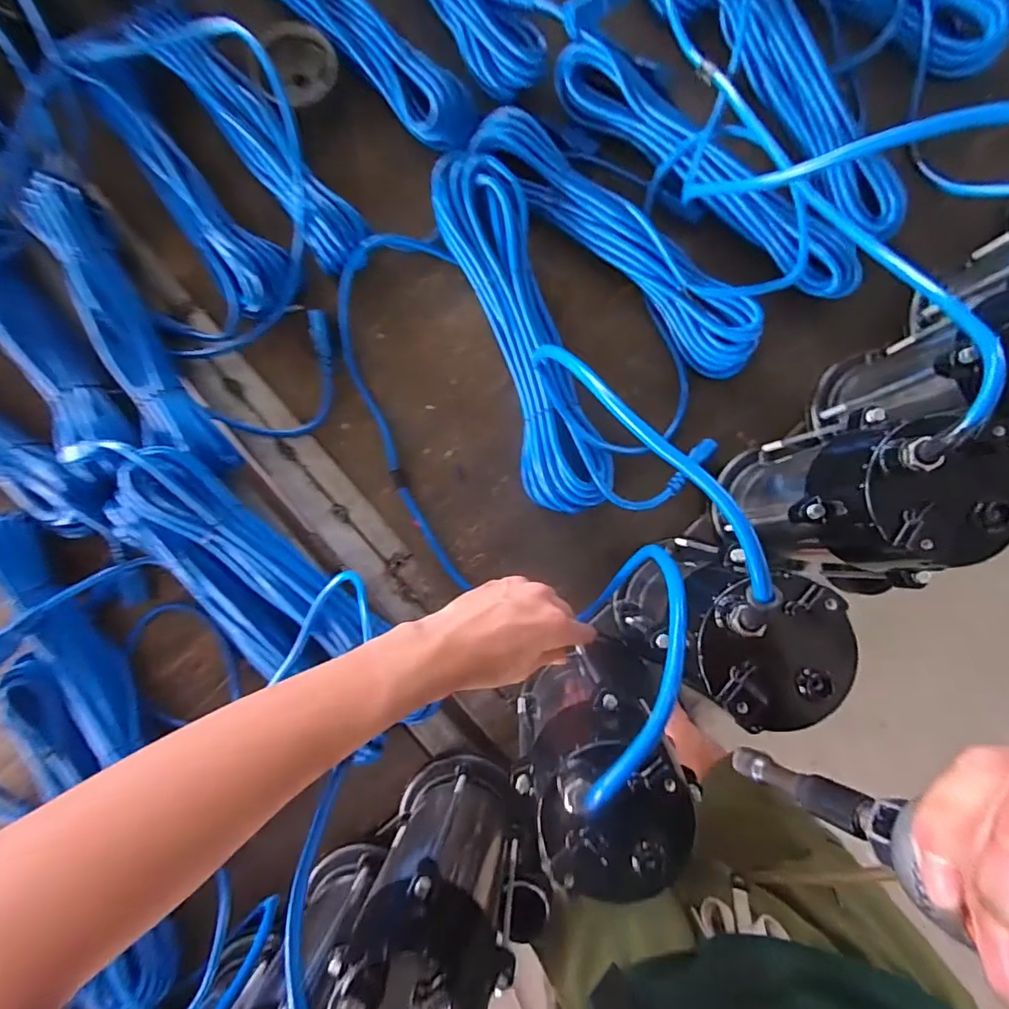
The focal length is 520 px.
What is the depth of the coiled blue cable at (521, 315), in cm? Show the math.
Endpoints: (459, 151), (580, 510)
Real span ≈ 37.0 cm
Apparent span = √((580 - 459)² + (510 - 151)²) = 379 px
Distance from the camera = focal length × real span / apparent span = 520 × 37.0 / 379 = 50.8 cm
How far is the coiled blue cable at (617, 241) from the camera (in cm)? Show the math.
Endpoints: (476, 131), (751, 358)
Real span ≈ 34.7 cm
Apparent span = √((751 - 476)² + (358 - 131)²) = 357 px
Distance from the camera = focal length × real span / apparent span = 520 × 34.7 / 357 = 50.5 cm
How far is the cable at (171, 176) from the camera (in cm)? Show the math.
Endpoints: (107, 65), (273, 308)
Real span ≈ 30.4 cm
Apparent span = √((273 - 107)² + (308 - 65)²) = 294 px
Distance from the camera = focal length × real span / apparent span = 520 × 30.4 / 294 = 53.8 cm
